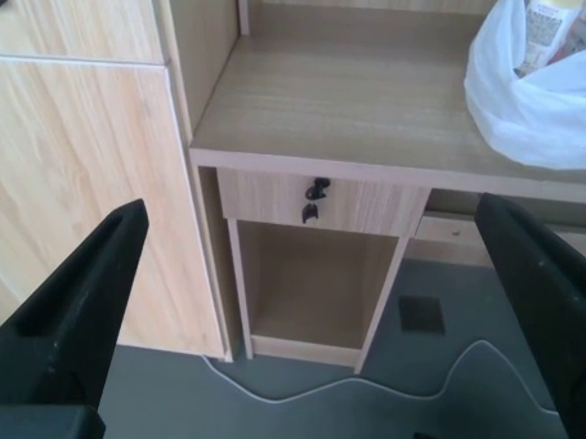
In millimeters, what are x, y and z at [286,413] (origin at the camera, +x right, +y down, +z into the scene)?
(-15, 426, 909)

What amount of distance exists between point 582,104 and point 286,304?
2.180ft

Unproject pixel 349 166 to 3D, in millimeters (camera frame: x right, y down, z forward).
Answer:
(65, -61, 502)

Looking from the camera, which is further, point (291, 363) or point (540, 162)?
point (291, 363)

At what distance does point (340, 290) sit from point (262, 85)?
542 millimetres

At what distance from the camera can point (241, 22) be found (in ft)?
2.227

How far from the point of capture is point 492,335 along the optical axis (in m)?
1.046

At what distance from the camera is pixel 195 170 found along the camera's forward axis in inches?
21.12

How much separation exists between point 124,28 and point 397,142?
329 mm

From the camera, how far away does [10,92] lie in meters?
0.464

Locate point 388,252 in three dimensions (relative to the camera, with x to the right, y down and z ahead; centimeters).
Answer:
(15.4, 5.6, 69.6)

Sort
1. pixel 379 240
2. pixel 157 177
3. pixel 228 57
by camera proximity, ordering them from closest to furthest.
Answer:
pixel 157 177 → pixel 228 57 → pixel 379 240

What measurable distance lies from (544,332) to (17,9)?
499mm

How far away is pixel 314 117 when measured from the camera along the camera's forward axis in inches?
21.75

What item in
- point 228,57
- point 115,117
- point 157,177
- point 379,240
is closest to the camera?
point 115,117

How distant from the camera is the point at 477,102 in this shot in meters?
0.511

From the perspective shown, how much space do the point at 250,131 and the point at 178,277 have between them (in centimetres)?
30.2

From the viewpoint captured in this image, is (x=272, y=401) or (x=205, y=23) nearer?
(x=205, y=23)

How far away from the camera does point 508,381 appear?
979 mm

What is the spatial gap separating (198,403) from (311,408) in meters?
0.248

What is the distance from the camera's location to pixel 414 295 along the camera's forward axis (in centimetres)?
110.0

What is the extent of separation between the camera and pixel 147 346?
0.904 m

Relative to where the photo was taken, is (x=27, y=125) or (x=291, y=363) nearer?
(x=27, y=125)
